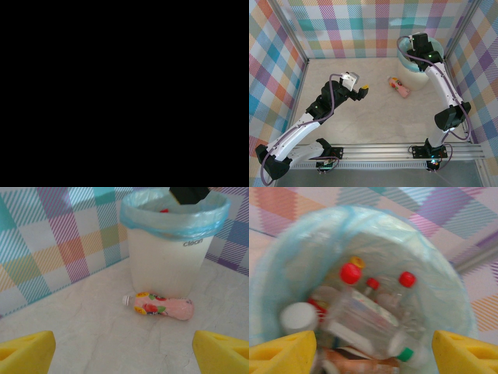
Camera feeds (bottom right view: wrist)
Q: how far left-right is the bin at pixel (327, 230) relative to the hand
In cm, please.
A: 5.9 left
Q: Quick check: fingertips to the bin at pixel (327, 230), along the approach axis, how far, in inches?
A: 5.3
